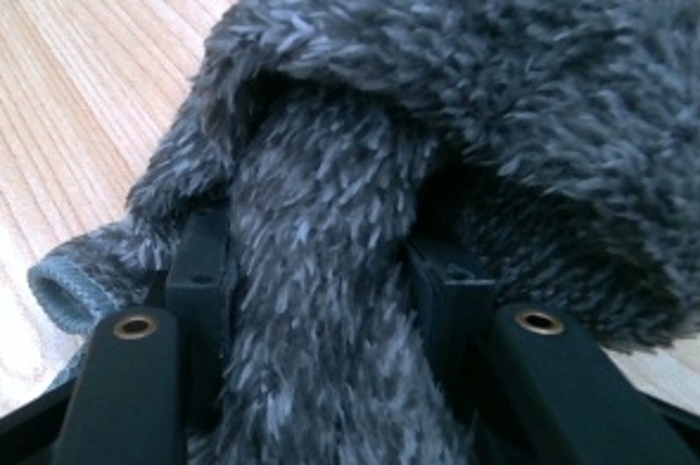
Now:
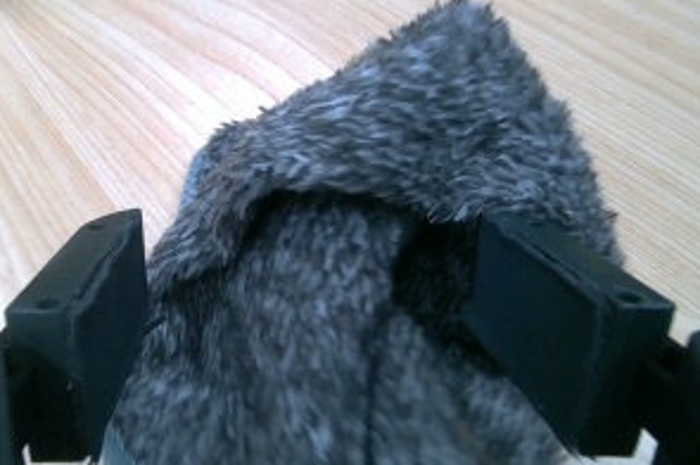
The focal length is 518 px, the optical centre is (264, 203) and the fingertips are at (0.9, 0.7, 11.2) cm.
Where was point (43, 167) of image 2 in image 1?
[14, 65]
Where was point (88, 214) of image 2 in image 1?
[62, 120]
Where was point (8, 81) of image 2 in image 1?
out of view
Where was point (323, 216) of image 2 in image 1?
[330, 107]
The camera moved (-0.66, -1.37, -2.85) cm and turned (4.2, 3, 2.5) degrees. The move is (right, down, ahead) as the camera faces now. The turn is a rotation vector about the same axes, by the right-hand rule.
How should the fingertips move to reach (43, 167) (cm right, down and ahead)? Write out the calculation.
In image 1: (14, 65)
Lens distortion: small
Without the rotation = (14, 65) rotated by (-4.2, -3, -2.5) degrees = (-21, 113)
Disparity in x = -21 - 43 = -64 px
Pixels from centre = -21 - 264 = -285 px
Depth = (focal length · move right - pixels from centre · move ahead) / disparity = (518 · (-0.66) - (-285) · (-2.85)) / (-64) = (-341.88 - 812.25) / (-64) = -1154.13 / (-64) = 18.0 cm
Right of the camera = (x - centre x) · depth / focal length = (43 - 264) · 18.0 / 518 = -7.7 cm
Down from the camera = (y - centre y) · depth / focal length = (167 - 203) · 18.0 / 518 = -1.3 cm
Offset = (right, down, depth) - fingertips = (-7.7, -1.3, 18.0) - (0.9, 0.7, 11.2) = (-8.6, -2.0, 6.8) cm
Between the fingers? no
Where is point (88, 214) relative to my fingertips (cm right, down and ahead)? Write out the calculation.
In image 1: (62, 120)
Lens distortion: small
Without the rotation = (62, 120) rotated by (-4.2, -3, -2.5) degrees = (29, 167)
Disparity in x = 29 - 88 = -59 px
Pixels from centre = 29 - 264 = -235 px
Depth = (focal length · move right - pixels from centre · move ahead) / disparity = (518 · (-0.66) - (-235) · (-2.85)) / (-59) = (-341.88 - 669.75) / (-59) = -1011.63 / (-59) = 17.1 cm
Right of the camera = (x - centre x) · depth / focal length = (88 - 264) · 17.1 / 518 = -5.8 cm
Down from the camera = (y - centre y) · depth / focal length = (214 - 203) · 17.1 / 518 = 0.4 cm
Offset = (right, down, depth) - fingertips = (-5.8, 0.4, 17.1) - (0.9, 0.7, 11.2) = (-6.7, -0.3, 5.9) cm
Between the fingers? no
